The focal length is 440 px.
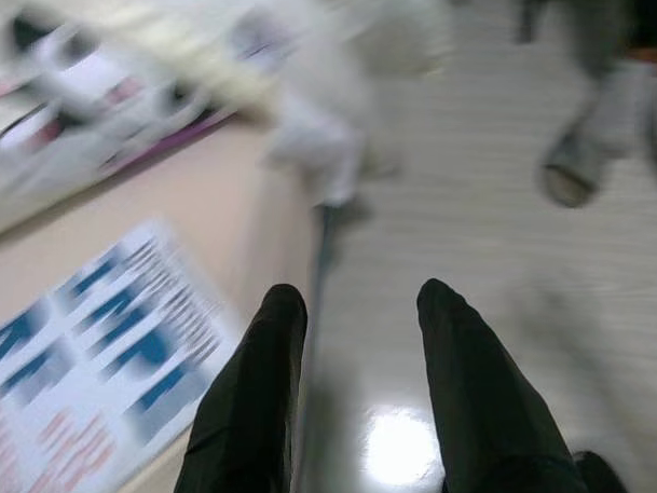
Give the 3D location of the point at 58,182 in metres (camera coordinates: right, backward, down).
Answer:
(-0.174, -0.285, -0.041)

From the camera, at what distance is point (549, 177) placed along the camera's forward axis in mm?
817

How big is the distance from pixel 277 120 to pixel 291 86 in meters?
0.03

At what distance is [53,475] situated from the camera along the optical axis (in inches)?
9.48

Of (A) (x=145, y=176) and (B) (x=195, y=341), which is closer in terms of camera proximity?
(B) (x=195, y=341)

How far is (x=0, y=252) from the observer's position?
0.995ft

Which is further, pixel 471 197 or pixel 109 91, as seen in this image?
pixel 471 197

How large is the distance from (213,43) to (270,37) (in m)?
0.04

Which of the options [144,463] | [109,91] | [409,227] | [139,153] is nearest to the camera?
[144,463]

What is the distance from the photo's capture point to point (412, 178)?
2.782ft

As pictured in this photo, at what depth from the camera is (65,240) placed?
30.5 centimetres

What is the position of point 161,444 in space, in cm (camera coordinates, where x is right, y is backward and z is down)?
(-9.3, -24.4, 11.0)

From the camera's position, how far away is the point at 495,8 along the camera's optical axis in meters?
0.96

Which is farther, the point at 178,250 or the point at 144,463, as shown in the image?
the point at 178,250

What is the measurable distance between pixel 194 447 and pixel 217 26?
0.28 m

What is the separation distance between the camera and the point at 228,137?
34.1 cm

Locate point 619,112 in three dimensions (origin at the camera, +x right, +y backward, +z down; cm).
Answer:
(53.4, -80.9, -24.5)

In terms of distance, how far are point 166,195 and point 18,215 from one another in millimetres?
93

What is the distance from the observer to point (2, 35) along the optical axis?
0.27 meters

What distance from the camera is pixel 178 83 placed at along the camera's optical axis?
11.68 inches

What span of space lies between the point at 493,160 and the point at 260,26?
2.167ft

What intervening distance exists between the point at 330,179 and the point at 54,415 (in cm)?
25.4

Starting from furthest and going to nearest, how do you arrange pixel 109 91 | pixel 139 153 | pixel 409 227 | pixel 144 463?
pixel 409 227 → pixel 139 153 → pixel 109 91 → pixel 144 463
